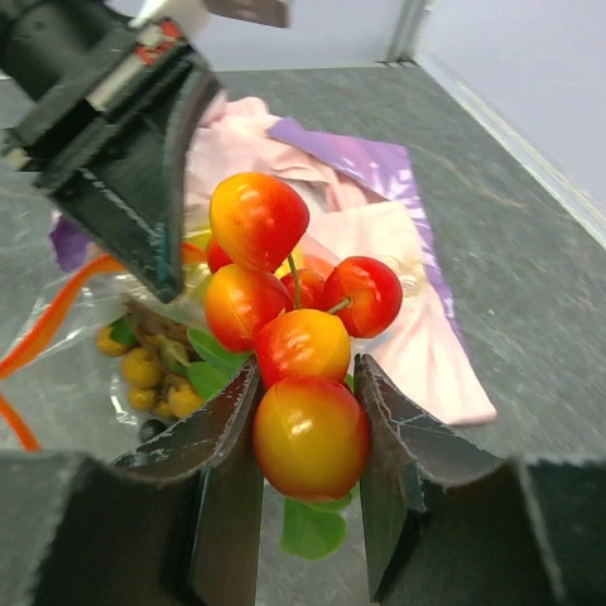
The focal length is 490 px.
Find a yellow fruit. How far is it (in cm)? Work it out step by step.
Location: (143, 373)
Endpoints: (126, 354), (154, 385)
Span in the image = sqrt((154 - 126)**2 + (385 - 354)**2) = 42 px
True span ~ 2.7 cm
Depth = focal length * true span / span in the image = 490 * 2.7 / 42 = 31.5 cm
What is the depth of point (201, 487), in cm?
5.4
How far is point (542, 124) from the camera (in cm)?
68.9
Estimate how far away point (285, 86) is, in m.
0.687
